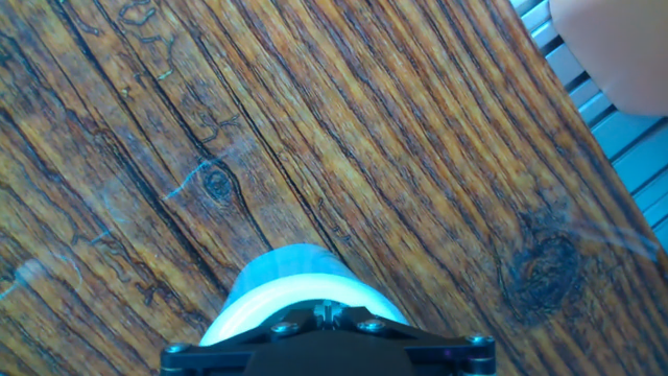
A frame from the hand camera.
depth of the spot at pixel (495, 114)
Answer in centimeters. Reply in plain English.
I'd estimate 40.6 cm.
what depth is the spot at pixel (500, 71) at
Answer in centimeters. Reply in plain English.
I'd say 40.2 cm.
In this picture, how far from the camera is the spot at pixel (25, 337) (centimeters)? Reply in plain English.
I'd estimate 36.6 cm.
